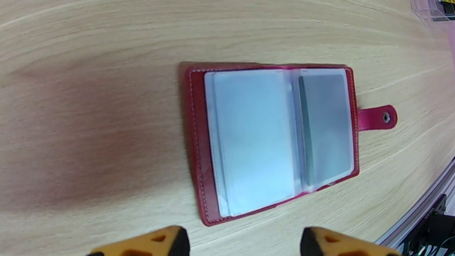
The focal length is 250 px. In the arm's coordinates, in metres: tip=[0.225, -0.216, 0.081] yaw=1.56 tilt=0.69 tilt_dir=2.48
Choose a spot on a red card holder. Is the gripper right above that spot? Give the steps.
Red card holder: pixel (382, 117)
Where the gripper would land: (193, 194)
Error right in the picture ≈ 0.160 m
Error up in the picture ≈ 0.052 m
Picture right, in the arm's axes = (cos(yaw), sin(yaw)) = (cos(1.56), sin(1.56)) = (0.011, 1.000)
Picture up, in the arm's axes = (-sin(yaw), cos(yaw)) = (-1.000, 0.011)
Move = error right * picture right + error up * picture up = 0.160 * (0.011, 1.000) + 0.052 * (-1.000, 0.011) = (-0.050, 0.161) m
Target = tip + move = (0.225, -0.216) + (-0.050, 0.161) = (0.175, -0.055) m
Distance to move = sqrt((-0.050)^2 + 0.161^2) = 0.169 m
Lined up (within 0.02 m)? 0.169 >= 0.02, so no
